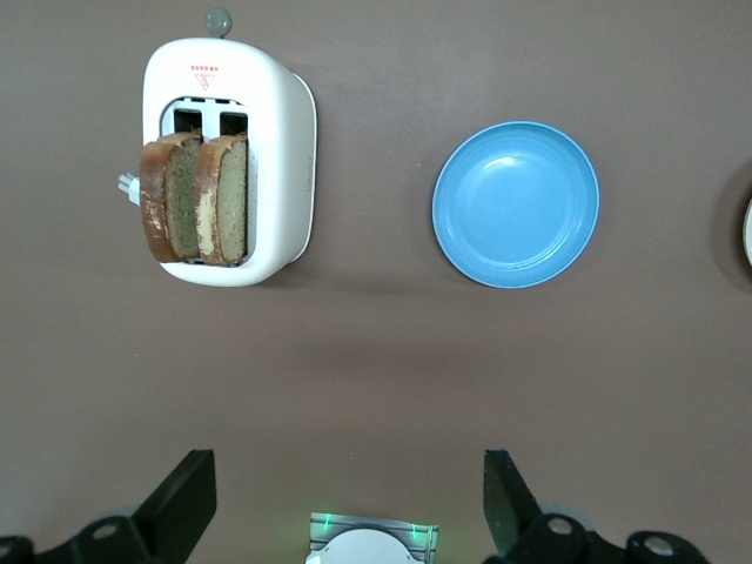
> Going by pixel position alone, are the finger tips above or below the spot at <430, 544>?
above
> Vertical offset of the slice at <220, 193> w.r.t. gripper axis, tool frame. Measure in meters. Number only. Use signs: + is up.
0.119
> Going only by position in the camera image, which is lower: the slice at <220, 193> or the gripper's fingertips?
the gripper's fingertips
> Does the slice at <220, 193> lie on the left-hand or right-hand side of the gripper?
left
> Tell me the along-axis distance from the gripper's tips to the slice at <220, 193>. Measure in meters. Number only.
0.203
